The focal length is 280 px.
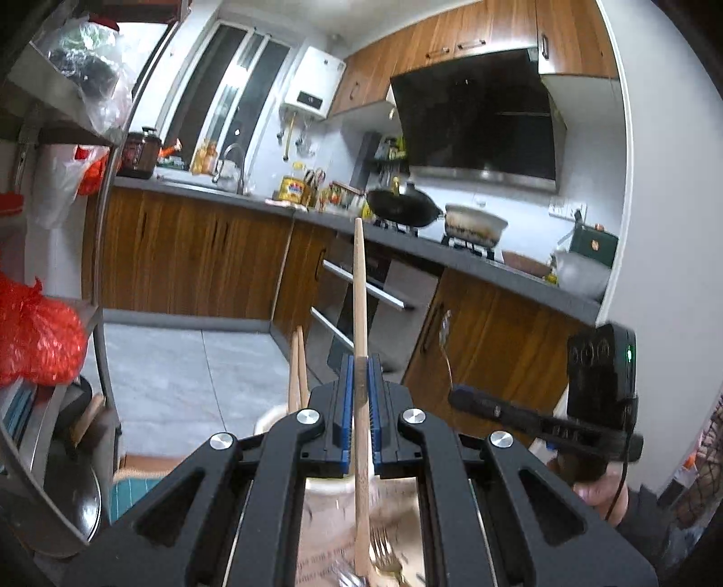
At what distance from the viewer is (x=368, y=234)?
950 millimetres

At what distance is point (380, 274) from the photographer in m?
0.926

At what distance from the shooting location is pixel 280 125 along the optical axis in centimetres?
174.5

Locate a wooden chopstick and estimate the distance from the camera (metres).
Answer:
(359, 288), 0.143 metres

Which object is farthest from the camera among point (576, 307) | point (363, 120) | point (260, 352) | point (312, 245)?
point (363, 120)

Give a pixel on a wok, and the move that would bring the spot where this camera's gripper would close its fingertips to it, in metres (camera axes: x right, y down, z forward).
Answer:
(401, 209), offset (0.191, -0.415, 1.036)

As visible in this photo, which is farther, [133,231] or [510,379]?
[133,231]

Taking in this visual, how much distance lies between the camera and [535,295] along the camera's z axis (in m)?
0.492

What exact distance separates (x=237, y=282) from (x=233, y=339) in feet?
1.090

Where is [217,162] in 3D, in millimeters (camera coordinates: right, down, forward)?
(-1005, -958, 1633)

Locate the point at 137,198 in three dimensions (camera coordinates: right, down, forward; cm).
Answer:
(-110.0, -48.8, 99.9)

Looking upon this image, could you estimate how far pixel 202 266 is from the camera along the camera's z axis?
4.375ft

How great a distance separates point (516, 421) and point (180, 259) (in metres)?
1.540

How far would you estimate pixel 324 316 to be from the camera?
3.887ft

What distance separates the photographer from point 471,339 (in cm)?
64.0

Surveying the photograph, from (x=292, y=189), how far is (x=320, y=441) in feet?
6.188

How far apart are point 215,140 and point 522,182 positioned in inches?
79.14

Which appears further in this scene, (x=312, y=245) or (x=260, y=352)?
(x=260, y=352)

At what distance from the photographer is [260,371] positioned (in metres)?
1.311
